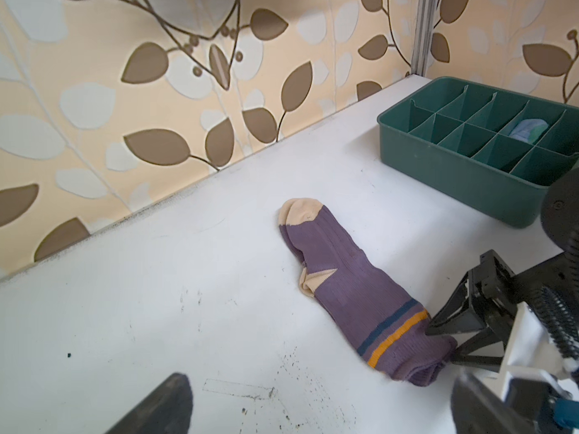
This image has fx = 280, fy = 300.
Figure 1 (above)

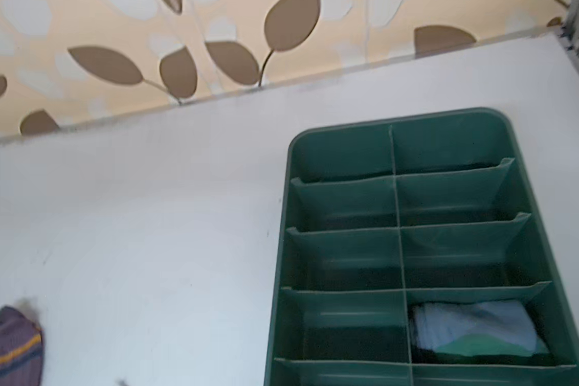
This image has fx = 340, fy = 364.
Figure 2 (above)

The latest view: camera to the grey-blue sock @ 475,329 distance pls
About 28.6 cm

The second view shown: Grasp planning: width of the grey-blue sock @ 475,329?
About 4.3 cm

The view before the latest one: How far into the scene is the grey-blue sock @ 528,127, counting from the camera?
About 48.4 cm

